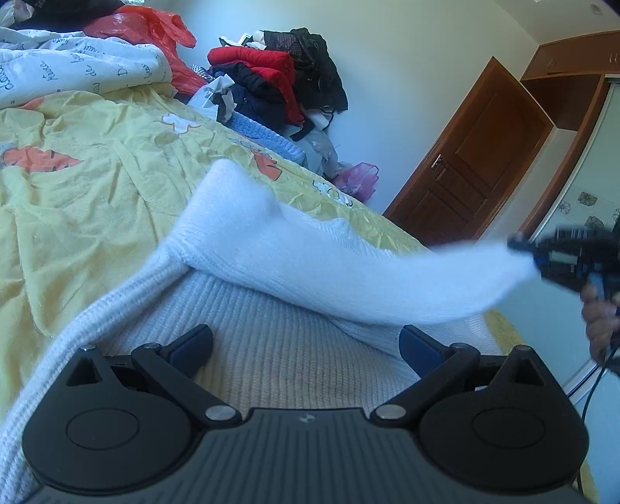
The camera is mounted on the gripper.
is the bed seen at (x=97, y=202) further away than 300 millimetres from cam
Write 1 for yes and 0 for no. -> 0
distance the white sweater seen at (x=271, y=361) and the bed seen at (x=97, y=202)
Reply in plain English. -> It comes to 161 millimetres.
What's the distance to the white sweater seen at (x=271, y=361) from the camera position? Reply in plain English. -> It's 144 millimetres away.
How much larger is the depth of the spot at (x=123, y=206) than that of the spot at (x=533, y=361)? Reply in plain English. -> It's 110 millimetres farther away.
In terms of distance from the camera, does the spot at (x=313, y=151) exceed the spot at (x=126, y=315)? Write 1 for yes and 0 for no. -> 1
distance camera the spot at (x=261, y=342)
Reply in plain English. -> That's 151 millimetres.
